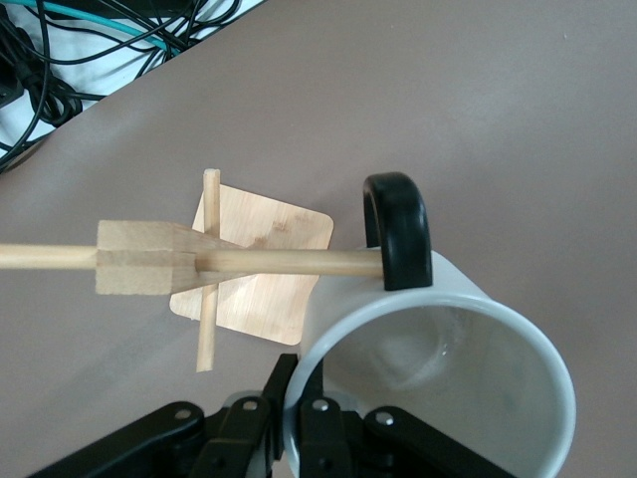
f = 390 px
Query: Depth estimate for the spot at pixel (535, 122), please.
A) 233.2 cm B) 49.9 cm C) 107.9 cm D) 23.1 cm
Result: B
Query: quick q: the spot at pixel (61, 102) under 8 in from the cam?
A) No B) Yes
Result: A
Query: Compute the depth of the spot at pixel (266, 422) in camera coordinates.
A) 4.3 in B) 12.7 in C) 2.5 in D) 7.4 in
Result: A
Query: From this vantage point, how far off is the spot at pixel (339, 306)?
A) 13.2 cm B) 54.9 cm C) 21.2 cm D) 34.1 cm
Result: A
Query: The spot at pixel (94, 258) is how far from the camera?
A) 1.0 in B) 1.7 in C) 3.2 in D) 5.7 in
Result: D
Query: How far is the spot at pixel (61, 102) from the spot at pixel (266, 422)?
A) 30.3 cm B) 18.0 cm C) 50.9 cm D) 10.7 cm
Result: C
